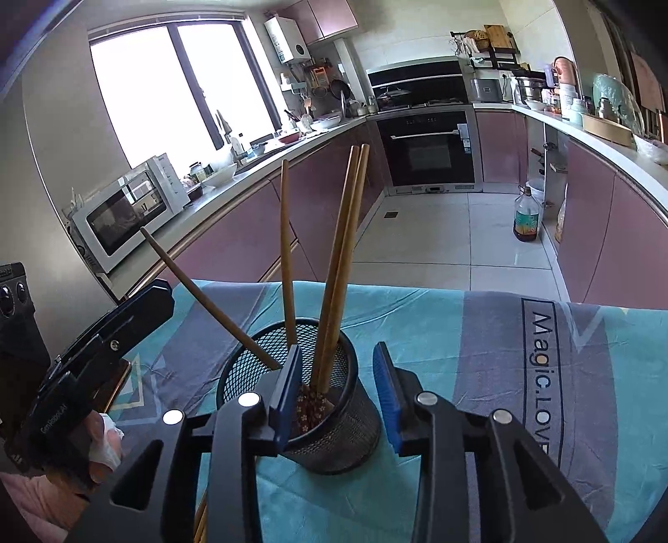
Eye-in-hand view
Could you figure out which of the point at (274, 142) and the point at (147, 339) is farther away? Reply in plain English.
The point at (274, 142) is the farther one.
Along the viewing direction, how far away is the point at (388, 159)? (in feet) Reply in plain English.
6.7 ft, roughly.
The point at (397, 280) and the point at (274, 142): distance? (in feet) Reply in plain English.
It's about 4.2 ft.
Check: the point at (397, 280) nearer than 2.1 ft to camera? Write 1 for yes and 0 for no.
0
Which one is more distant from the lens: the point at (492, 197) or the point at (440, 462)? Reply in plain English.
The point at (492, 197) is deeper.
